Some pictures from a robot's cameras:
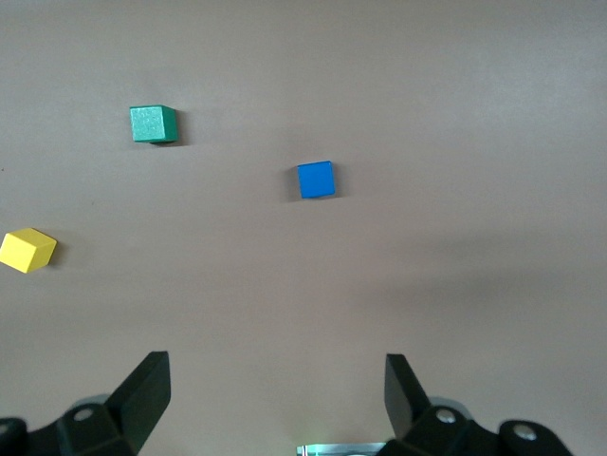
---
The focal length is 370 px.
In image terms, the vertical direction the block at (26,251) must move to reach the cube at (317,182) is up.
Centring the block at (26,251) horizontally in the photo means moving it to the right.
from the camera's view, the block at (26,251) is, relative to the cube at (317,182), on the left.
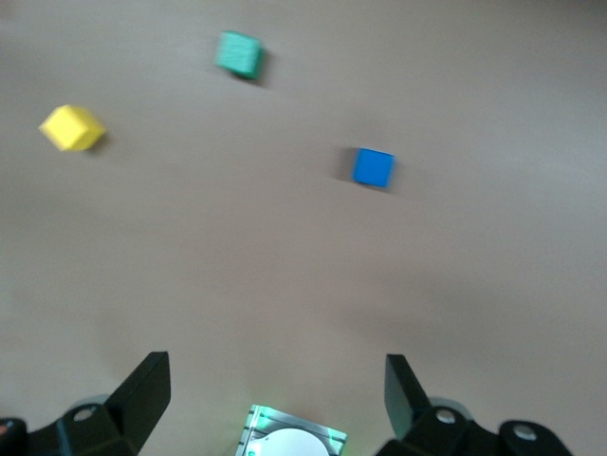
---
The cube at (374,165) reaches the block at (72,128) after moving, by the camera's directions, 46 cm left, 6 cm up and 2 cm forward.
